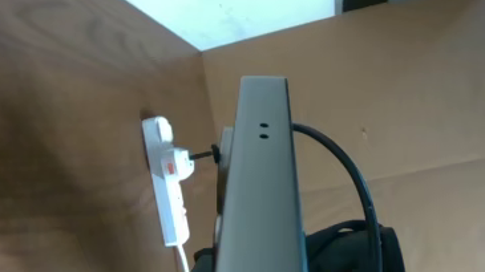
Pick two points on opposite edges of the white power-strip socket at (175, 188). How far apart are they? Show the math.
True span ≈ 20.2 cm
Opposite edges: (161, 117), (186, 239)
Apparent span = √((186 − 161)² + (239 − 117)²) = 125 px
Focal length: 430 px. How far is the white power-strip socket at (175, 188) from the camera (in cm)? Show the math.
Distance = focal length × true span ÷ apparent span = 430 × 20.2 ÷ 125 = 69.5 cm
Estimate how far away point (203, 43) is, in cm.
106.1
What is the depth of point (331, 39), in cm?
103.5
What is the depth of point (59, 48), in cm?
51.2
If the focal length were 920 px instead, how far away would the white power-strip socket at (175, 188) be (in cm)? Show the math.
Distance = focal length × true span ÷ apparent span = 920 × 20.2 ÷ 125 = 148.7 cm
